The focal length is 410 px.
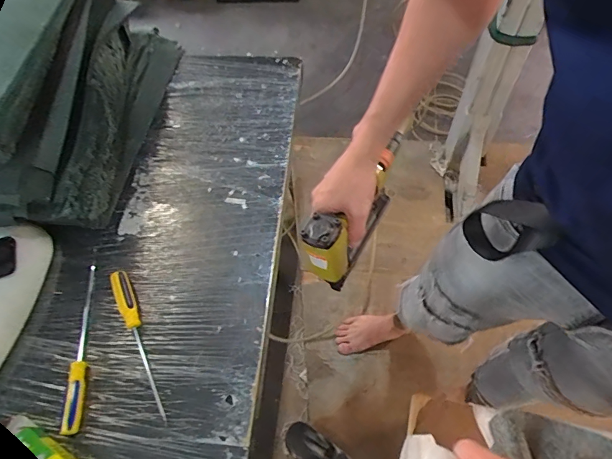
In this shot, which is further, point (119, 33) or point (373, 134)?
point (119, 33)

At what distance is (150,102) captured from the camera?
104.0 cm

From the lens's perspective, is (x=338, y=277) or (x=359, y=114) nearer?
(x=338, y=277)

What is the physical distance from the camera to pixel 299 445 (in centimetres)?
106.3

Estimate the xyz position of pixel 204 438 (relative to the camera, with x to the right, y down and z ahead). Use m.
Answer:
(-0.162, 0.333, 0.658)

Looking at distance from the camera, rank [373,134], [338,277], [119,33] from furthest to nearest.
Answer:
1. [119,33]
2. [338,277]
3. [373,134]

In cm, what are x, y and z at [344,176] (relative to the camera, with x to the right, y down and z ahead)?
(4.7, -6.6, 50.9)

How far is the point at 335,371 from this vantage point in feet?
3.817

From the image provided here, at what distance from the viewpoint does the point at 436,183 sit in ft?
4.856

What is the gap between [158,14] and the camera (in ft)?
7.571

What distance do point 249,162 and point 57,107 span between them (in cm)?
38.9

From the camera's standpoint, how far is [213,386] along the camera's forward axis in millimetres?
696

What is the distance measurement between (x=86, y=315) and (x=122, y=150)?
368mm

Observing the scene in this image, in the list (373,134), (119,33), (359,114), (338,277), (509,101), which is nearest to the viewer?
(373,134)

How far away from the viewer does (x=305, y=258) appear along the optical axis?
1.331 meters

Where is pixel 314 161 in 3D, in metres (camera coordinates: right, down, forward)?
(0.031, -0.254, 1.537)

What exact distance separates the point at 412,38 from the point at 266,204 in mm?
500

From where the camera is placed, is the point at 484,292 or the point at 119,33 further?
the point at 119,33

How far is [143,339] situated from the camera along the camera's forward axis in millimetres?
745

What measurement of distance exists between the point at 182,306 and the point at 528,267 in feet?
1.902

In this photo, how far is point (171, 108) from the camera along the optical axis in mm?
1061

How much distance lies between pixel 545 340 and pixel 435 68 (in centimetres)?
44.6

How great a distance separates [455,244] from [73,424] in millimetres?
660
